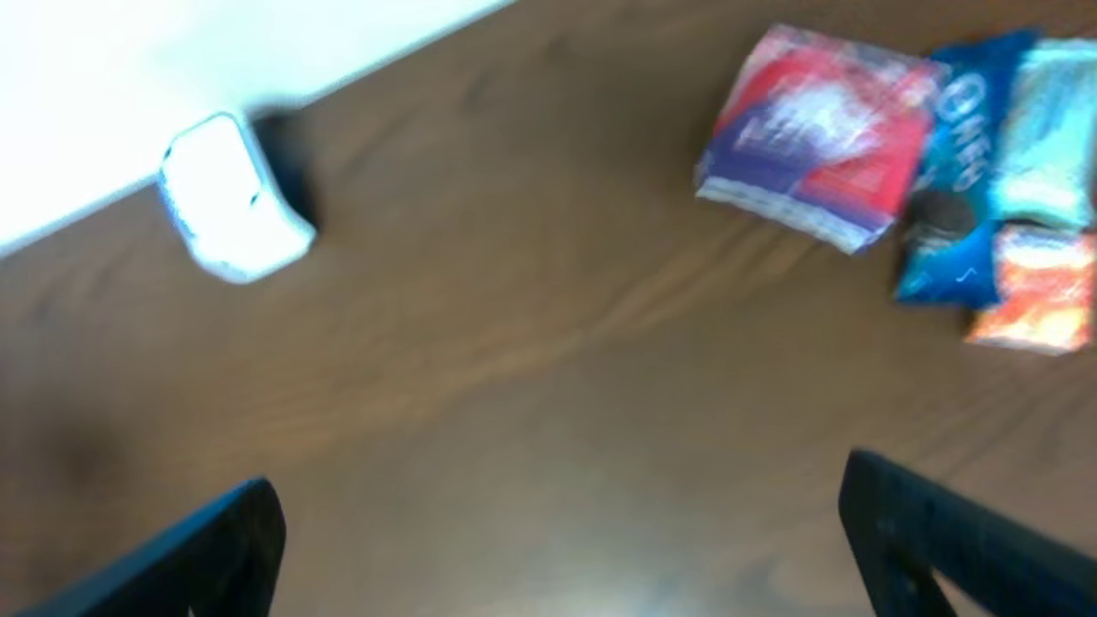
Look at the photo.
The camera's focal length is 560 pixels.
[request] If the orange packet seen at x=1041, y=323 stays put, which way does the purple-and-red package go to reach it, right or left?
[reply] right
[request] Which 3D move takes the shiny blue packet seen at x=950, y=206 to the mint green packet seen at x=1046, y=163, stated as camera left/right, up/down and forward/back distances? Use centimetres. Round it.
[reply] 6 centimeters to the right, then 3 centimeters up, then 1 centimeter back
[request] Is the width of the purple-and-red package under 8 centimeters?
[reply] nope
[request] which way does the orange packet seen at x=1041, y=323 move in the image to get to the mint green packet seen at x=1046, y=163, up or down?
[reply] up
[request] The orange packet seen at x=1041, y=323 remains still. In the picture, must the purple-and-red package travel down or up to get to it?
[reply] down
